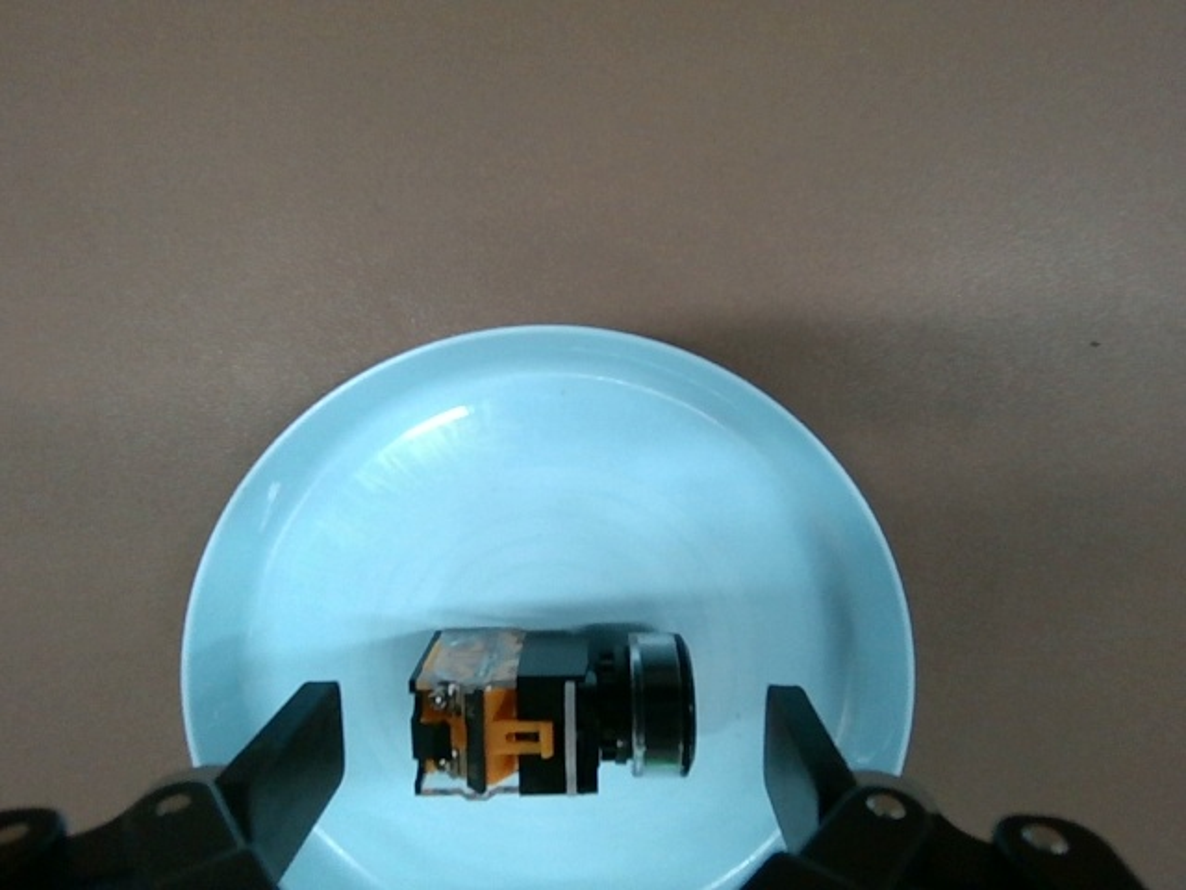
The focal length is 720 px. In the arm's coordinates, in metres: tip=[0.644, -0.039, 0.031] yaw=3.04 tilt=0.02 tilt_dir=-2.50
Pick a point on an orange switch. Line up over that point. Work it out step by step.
Orange switch: at (551, 714)
Spot straight below the gripper: (553, 724)
Error right in the image ≈ 0.000 m
Error up in the image ≈ 0.002 m
Image right, in the arm's axes = (cos(yaw), sin(yaw)) = (cos(3.04), sin(3.04)) = (-0.995, 0.101)
Image up, in the arm's axes = (-sin(yaw), cos(yaw)) = (-0.101, -0.995)
Move = error right × image right + error up × image up = 0.000 × (-0.995, 0.101) + 0.002 × (-0.101, -0.995) = (0.000, -0.002) m
New position = tip + move = (0.644, -0.039) + (0.000, -0.002) = (0.644, -0.041) m
Length of the move = √(0.000² + (-0.002)²) = 0.002 m
Lined up before moving (within 0.02 m)? 0.002 < 0.02, so yes
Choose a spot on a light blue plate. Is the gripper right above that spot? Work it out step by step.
Light blue plate: at (538, 447)
Spot straight below the gripper: (553, 724)
Error right in the image ≈ -0.003 m
Error up in the image ≈ 0.062 m
Image right, in the arm's axes = (cos(yaw), sin(yaw)) = (cos(3.04), sin(3.04)) = (-0.995, 0.101)
Image up, in the arm's axes = (-sin(yaw), cos(yaw)) = (-0.101, -0.995)
Move = error right × image right + error up × image up = -0.003 × (-0.995, 0.101) + 0.062 × (-0.101, -0.995) = (-0.003, -0.062) m
New position = tip + move = (0.644, -0.039) + (-0.003, -0.062) = (0.641, -0.101) m
Length of the move = √((-0.003)² + (-0.062)²) = 0.062 m
Lined up (within 0.02 m)? 0.062 ≥ 0.02, so no
